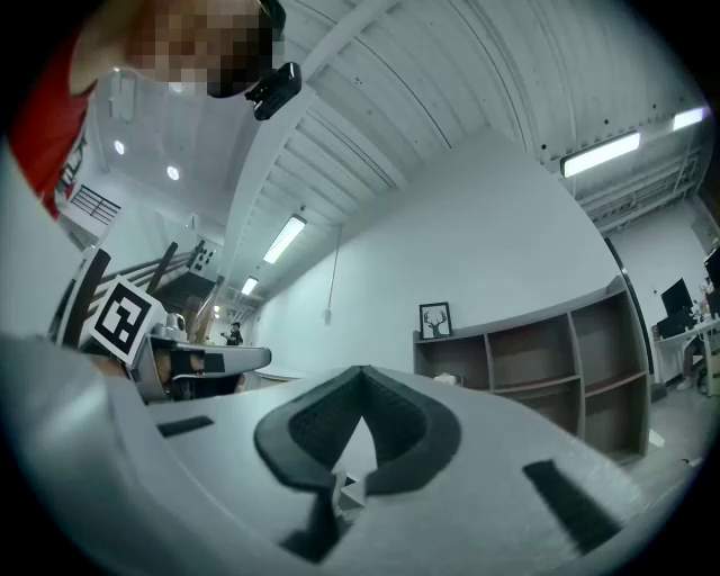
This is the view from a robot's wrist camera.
The range from the camera to the spot at pixel (239,318) is 15 ft.
The spot at pixel (248,228) lies at a distance from the spot at pixel (381,338) of about 9 ft.
The depth at the spot at pixel (248,228) is 8 ft.
The spot at pixel (262,261) lies at roughly 10 ft from the camera.
The actual distance between the spot at pixel (327,255) and the spot at pixel (228,288) is close to 12 ft.
In this image, the depth of the spot at pixel (381,338) is roughly 3 ft.
Measured from the camera, the farther of the spot at pixel (228,288) and the spot at pixel (267,177) is the spot at pixel (228,288).
In camera coordinates, the spot at pixel (327,255) has a depth of 7 ft.
